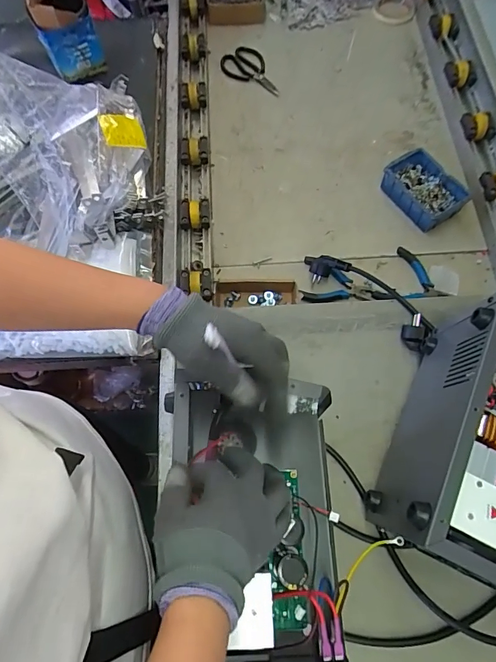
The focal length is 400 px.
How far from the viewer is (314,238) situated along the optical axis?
757 mm

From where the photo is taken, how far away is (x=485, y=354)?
1.379 feet

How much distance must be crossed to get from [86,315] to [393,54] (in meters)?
0.968

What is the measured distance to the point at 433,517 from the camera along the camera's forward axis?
36.7 centimetres

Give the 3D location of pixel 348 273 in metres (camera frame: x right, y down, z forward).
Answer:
(0.175, -0.100, 0.708)

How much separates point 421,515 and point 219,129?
78.8 cm

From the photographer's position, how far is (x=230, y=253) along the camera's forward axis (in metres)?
0.753

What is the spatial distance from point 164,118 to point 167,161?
106mm

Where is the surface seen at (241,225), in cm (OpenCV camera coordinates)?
(-1.3, -20.0, 76.6)

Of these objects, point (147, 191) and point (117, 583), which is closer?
point (117, 583)

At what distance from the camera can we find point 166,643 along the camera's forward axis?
0.265 meters

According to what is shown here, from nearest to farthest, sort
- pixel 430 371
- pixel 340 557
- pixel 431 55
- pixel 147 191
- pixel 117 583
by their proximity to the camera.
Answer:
pixel 117 583 < pixel 340 557 < pixel 430 371 < pixel 147 191 < pixel 431 55

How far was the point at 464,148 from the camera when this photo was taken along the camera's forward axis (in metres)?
0.819

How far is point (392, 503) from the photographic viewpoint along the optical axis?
1.586ft

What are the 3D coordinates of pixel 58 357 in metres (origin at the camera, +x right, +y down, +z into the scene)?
(-0.277, 0.039, 0.592)

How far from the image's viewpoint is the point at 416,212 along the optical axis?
2.439 ft

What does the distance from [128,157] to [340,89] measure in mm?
515

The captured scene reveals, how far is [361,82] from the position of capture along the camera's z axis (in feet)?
2.968

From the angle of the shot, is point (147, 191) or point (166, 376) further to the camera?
point (147, 191)

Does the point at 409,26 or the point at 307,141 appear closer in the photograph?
the point at 307,141

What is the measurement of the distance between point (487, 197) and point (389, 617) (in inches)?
27.56

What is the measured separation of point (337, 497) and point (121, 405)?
24.09 inches

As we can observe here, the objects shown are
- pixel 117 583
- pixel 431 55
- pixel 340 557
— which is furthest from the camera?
pixel 431 55
